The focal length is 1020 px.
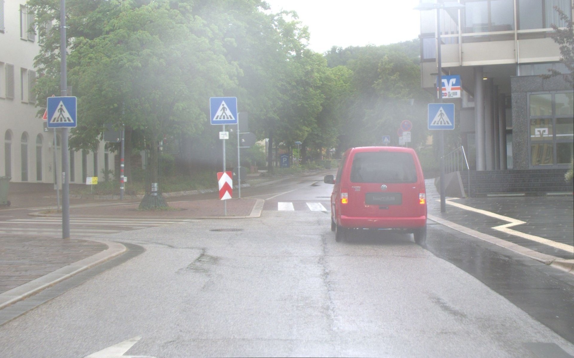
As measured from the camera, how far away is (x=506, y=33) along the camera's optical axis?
46.1 metres

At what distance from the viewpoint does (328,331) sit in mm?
9369

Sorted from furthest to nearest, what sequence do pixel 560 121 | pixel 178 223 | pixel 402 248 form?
1. pixel 560 121
2. pixel 178 223
3. pixel 402 248

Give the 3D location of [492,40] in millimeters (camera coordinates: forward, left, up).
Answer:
(47292, -9574, 6213)

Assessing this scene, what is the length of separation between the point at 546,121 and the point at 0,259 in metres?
30.6

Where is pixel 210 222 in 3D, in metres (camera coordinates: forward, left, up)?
(25.43, 1.85, -1.16)

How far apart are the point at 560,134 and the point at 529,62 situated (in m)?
5.54

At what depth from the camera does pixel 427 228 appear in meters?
18.5

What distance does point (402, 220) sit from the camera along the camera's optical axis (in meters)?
18.4

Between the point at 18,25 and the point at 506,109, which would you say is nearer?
the point at 18,25

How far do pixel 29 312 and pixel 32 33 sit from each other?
4142 centimetres

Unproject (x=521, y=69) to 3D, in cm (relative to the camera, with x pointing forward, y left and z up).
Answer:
(4960, -1145, 512)

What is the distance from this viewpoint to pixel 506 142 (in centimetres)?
5605

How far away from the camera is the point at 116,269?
14.5 m

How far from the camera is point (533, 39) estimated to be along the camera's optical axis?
4581cm

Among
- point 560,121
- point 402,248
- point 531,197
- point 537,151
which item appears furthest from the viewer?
point 560,121

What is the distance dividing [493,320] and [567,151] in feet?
108

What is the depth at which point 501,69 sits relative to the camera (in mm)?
49609

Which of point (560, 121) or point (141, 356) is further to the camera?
point (560, 121)

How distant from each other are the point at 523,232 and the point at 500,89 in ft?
106

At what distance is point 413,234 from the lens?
755 inches

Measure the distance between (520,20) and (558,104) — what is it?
35.8ft
